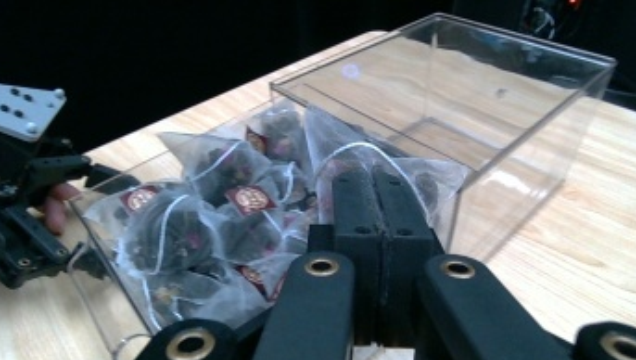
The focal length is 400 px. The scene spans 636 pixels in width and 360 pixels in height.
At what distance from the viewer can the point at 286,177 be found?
0.226 metres

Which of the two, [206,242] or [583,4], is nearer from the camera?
[206,242]

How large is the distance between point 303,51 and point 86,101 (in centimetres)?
73.2

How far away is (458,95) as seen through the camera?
38.8cm

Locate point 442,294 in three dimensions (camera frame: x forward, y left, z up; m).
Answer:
(0.066, -0.021, -0.019)

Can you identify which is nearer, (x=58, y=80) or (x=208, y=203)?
(x=208, y=203)

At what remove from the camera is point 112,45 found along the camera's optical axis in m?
1.060

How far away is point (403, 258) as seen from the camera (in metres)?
0.081

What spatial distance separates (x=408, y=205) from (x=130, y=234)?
16.0 cm

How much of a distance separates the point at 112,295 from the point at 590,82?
1.165 ft

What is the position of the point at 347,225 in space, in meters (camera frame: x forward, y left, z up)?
(0.086, -0.006, -0.010)

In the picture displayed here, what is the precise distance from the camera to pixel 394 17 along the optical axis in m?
1.441

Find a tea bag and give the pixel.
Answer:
[421, 186]

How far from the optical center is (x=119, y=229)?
8.60 inches

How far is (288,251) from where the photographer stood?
0.200 metres

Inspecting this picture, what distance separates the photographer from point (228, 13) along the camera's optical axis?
123.8 centimetres

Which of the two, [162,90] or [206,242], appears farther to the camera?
[162,90]

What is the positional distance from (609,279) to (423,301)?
0.272 m
